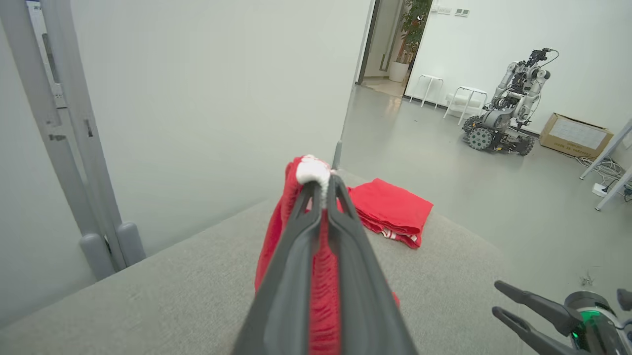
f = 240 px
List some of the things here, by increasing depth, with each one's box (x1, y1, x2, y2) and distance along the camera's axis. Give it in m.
folded red cloth: [349, 178, 433, 248]; 0.506 m
wheeled robot: [462, 48, 559, 156]; 2.244 m
cardboard box: [540, 113, 613, 158]; 2.746 m

